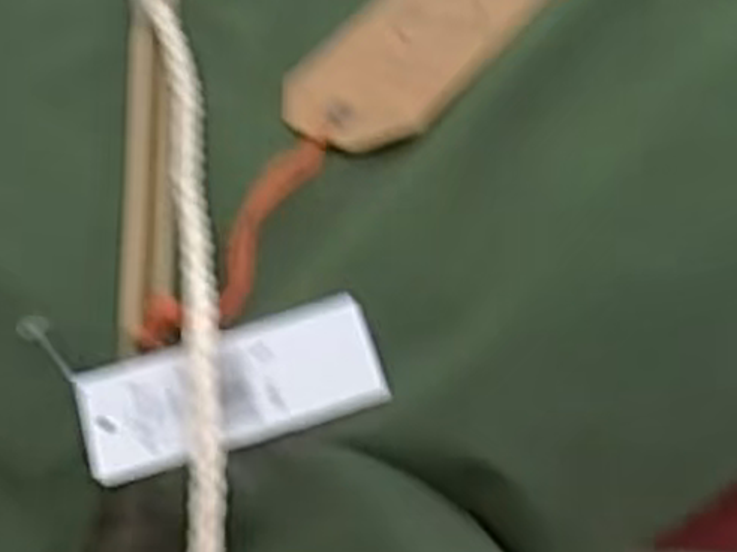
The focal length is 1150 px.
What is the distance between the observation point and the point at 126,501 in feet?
1.13

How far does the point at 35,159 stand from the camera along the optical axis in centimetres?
38.3

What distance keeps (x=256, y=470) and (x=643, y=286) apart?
122 millimetres

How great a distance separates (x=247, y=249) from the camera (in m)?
0.36

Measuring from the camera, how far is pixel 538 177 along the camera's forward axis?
353mm

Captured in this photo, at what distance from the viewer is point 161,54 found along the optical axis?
406 millimetres

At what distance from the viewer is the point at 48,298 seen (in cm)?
35.5

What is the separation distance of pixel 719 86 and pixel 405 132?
10.1 centimetres

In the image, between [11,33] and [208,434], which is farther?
[11,33]

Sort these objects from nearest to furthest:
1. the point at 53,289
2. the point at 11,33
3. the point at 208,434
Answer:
1. the point at 208,434
2. the point at 53,289
3. the point at 11,33

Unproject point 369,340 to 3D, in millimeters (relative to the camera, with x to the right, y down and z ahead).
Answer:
(0, 19, 332)

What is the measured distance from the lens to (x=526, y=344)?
0.33 metres

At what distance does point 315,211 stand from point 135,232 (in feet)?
0.19

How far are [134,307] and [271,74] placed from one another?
10.8 cm

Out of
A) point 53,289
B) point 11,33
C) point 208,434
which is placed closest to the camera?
point 208,434

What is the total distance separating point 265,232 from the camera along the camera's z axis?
0.36m

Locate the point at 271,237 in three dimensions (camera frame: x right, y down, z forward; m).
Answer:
(-0.030, -0.012, 0.358)

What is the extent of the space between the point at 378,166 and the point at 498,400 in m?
0.09

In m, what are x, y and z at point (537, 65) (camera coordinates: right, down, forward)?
(0.056, -0.071, 0.383)

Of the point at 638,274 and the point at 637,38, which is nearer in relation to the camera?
the point at 638,274

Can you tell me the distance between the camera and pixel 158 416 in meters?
0.33

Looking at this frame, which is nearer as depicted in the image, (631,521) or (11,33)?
(631,521)

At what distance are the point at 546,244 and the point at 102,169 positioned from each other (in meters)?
0.15
